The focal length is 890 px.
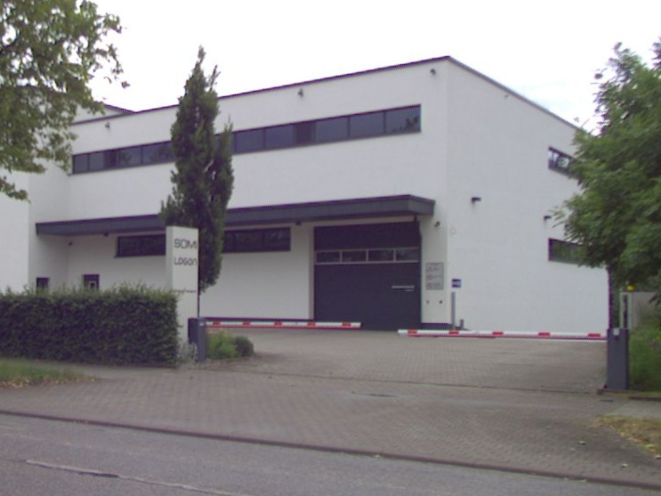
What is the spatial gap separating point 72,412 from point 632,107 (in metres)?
11.7

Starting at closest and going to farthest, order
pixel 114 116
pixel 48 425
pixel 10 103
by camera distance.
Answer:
pixel 48 425
pixel 10 103
pixel 114 116

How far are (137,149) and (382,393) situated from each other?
83.6ft

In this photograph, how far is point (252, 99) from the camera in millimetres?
35654

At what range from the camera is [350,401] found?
1431cm

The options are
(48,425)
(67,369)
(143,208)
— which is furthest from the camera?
(143,208)

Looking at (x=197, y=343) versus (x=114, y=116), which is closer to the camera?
(x=197, y=343)

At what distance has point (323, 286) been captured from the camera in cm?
3416

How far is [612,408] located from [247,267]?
2258 cm

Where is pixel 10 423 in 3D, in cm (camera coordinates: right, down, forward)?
(-444, 239, 1177)

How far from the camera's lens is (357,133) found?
3340 cm

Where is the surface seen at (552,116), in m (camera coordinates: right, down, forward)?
(9.22, -5.52, 41.92)

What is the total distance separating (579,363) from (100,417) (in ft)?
42.9

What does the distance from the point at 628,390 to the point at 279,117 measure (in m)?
21.4

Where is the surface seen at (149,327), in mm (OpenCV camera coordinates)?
(-4007, 1699, 19404)

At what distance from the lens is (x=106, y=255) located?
38957 mm

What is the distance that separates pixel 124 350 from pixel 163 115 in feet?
65.6

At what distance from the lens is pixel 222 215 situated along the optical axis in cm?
2301

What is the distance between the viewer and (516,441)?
36.2 feet

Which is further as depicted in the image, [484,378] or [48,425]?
[484,378]

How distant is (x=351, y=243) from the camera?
33.6m

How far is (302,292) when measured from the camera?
34.1 metres

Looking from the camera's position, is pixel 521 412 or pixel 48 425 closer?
pixel 48 425
